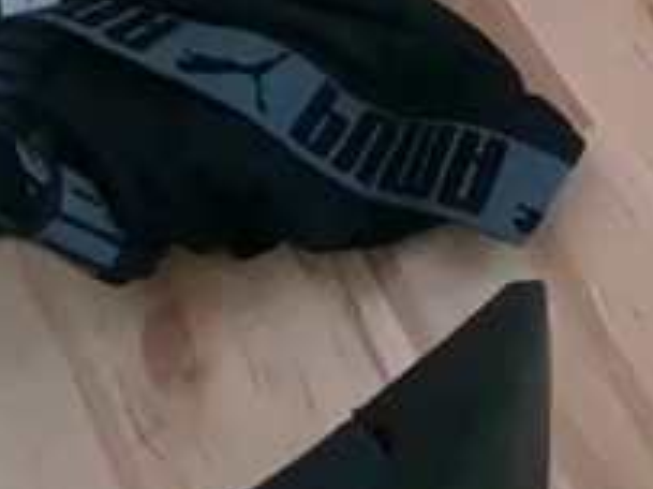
point (152, 172) depth estimate	32.9 centimeters
point (127, 448) to point (387, 374) dist	8.3 centimeters
true distance point (152, 172) to point (117, 268)	3.1 centimeters
point (419, 127) depth from viewpoint	33.2 centimeters
